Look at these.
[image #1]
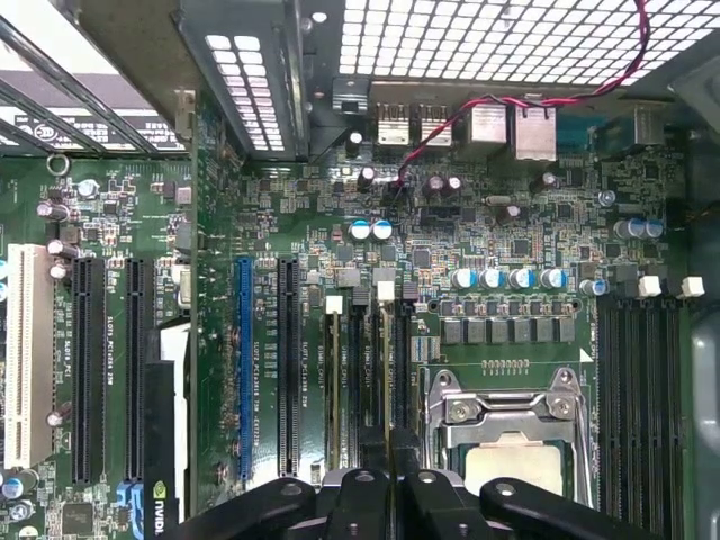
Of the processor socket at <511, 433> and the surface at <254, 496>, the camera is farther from the processor socket at <511, 433>.
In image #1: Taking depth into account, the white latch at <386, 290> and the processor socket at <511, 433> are 8.5 cm apart.
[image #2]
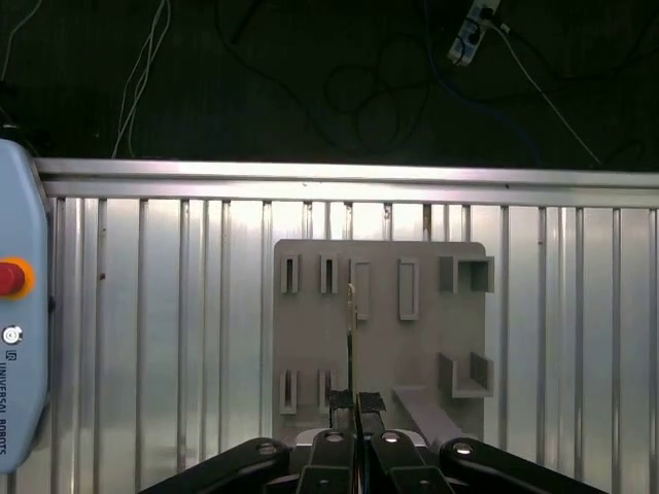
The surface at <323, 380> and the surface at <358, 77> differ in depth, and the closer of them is the surface at <323, 380>.
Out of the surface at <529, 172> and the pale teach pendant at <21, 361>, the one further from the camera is the surface at <529, 172>.
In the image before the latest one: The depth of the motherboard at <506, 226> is 20.1 cm.
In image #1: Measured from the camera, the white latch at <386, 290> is 17.7 cm away.
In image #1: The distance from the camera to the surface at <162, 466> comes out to 11.9 cm.
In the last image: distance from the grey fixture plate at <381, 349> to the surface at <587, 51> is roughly 139.9 cm
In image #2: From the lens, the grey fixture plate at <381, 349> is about 39.6 cm away.
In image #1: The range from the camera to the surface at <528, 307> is 20.0 cm.
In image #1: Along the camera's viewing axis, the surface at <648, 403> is 20.1 cm out.
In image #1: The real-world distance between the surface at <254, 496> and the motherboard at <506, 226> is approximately 15.4 cm.
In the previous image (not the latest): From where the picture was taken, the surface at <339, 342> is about 18.8 cm away.
